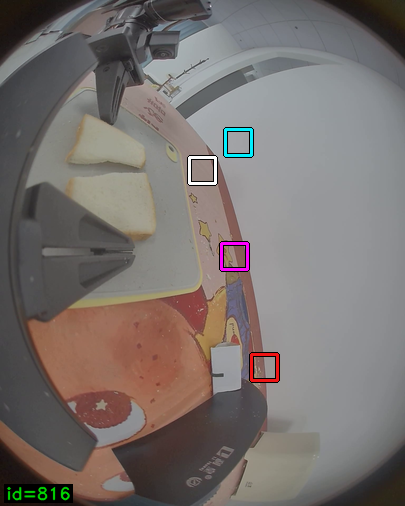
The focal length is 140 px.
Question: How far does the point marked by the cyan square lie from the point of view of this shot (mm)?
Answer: Seen from the camera, the point marked by the cyan square lies at a depth of 511 mm.

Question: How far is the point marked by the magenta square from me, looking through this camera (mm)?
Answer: The scene depth at the point marked by the magenta square is 296 mm.

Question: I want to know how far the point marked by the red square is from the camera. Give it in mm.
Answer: Along the camera's viewing axis, the point marked by the red square is 274 mm out.

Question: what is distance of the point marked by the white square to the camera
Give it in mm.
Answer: Seen from the camera, the point marked by the white square lies at a depth of 312 mm.

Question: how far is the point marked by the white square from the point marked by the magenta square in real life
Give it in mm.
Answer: The Euclidean distance from the point marked by the magenta square to the point marked by the white square measures 228 mm.

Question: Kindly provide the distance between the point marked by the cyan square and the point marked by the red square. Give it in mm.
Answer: The straight-line distance between the point marked by the cyan square and the point marked by the red square is 849 mm.

